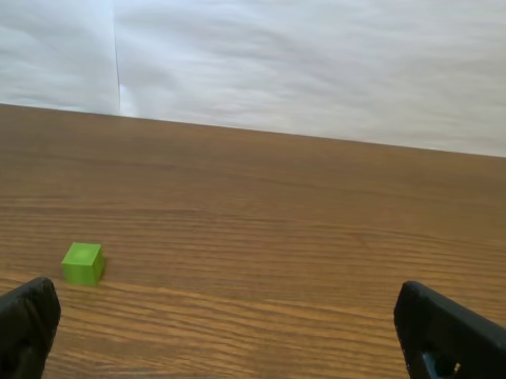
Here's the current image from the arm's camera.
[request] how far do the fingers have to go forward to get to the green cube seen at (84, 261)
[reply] 6.3 inches
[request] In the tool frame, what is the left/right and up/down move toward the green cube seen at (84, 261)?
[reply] Left by 5.0 inches and down by 4.8 inches
